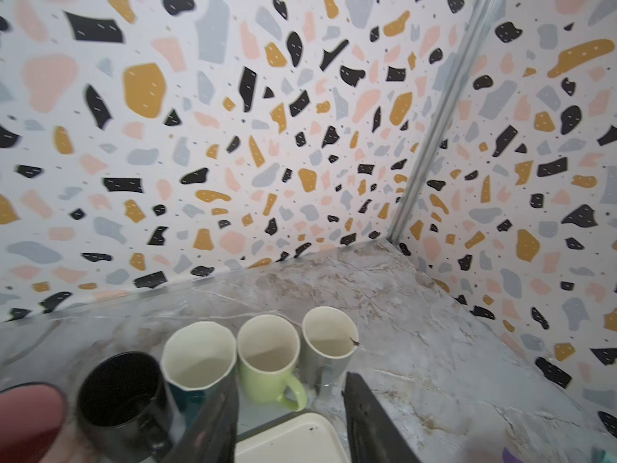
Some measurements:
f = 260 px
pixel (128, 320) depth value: 42.7 cm
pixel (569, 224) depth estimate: 51.3 cm
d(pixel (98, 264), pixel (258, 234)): 30.2 cm
